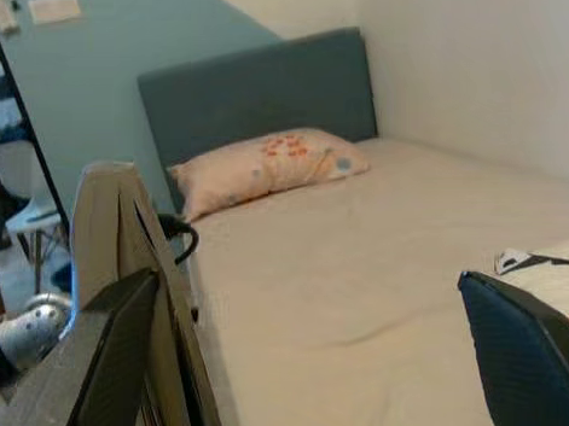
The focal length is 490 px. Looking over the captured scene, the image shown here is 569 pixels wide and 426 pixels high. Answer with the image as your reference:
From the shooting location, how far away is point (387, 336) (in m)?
0.786

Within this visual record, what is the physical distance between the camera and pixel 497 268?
0.694m

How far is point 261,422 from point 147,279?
62.8 centimetres

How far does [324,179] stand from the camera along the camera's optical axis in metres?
1.507

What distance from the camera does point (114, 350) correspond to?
3.20 inches

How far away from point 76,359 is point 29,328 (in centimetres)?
35.7

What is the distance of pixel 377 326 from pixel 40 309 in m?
0.559

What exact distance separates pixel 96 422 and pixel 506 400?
0.074 m

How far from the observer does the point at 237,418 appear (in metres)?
0.689

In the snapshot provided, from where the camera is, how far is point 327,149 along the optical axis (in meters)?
1.508

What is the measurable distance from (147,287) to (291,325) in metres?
0.783

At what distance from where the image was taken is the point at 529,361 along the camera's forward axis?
85mm

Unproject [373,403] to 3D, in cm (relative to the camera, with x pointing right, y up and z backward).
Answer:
(12.1, -25.8, -65.7)

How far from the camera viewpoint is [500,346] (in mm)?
96

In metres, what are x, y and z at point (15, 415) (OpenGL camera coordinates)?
(-0.038, -0.029, -0.067)

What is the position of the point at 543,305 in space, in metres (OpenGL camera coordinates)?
(0.048, -0.017, -0.092)

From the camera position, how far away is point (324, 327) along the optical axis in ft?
2.737
